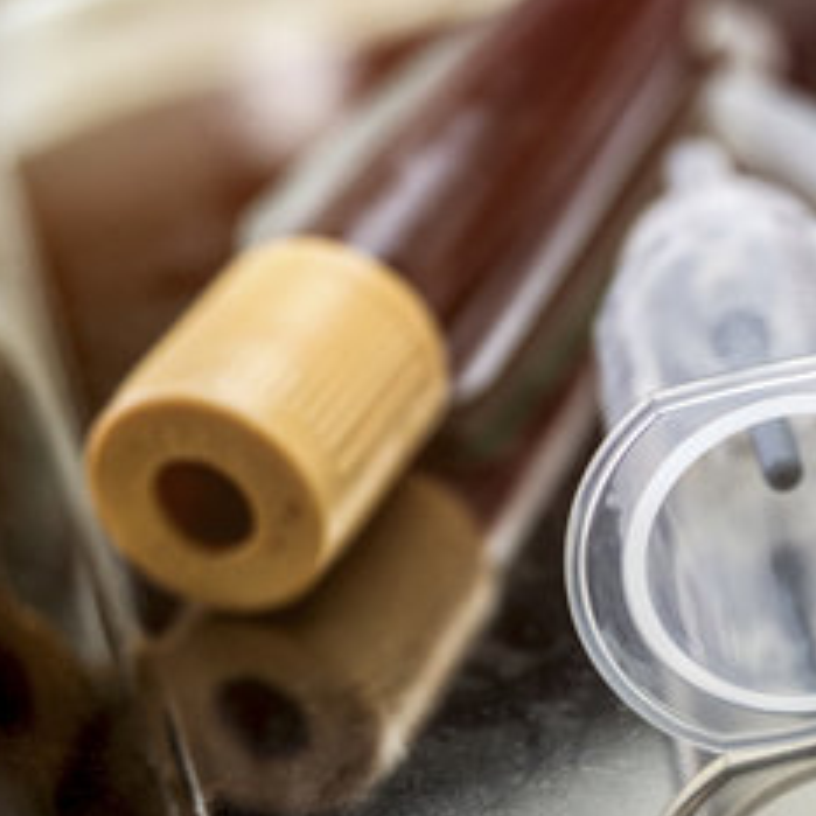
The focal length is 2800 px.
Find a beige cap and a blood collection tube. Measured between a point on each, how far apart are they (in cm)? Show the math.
Beige cap: pixel (267, 425), depth ≈ 15.2 cm
Blood collection tube: pixel (393, 281), depth ≈ 16.7 cm
Offset across the image ≈ 1.0 cm
Depth offset = 16.7 − 15.2 = 1.5 cm
Straight-line distance = √(offset across the image² + depth offset²) = √(1.0² + 1.5²) = 1.8 cm
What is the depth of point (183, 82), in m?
0.21
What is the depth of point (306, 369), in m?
0.16
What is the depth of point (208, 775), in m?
0.15
